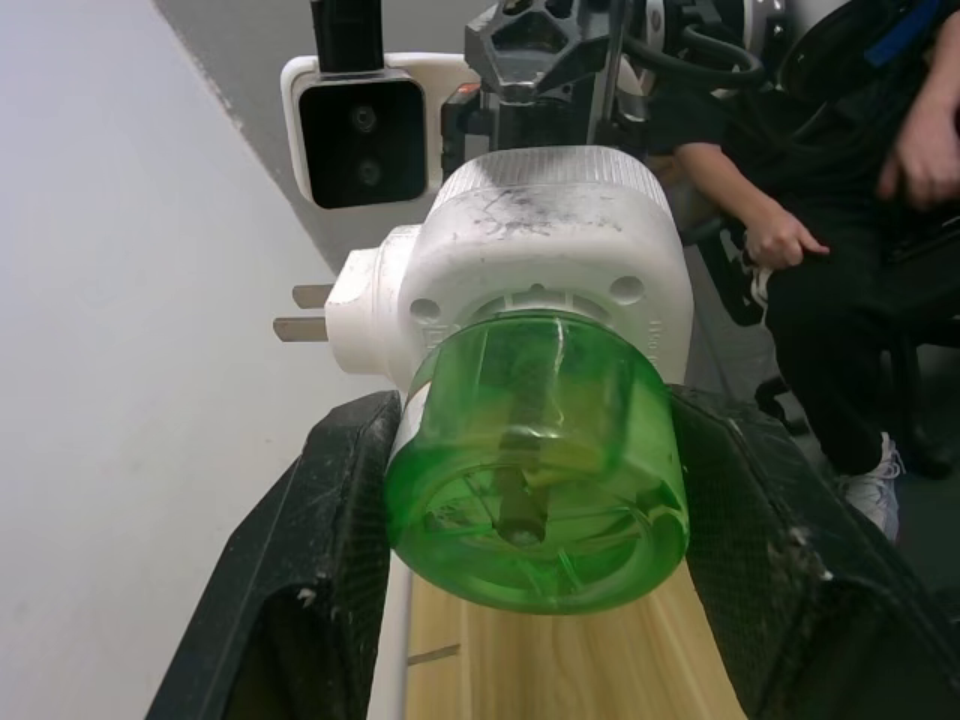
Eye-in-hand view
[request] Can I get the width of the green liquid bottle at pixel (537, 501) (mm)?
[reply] 37
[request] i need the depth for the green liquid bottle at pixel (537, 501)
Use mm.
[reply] 74
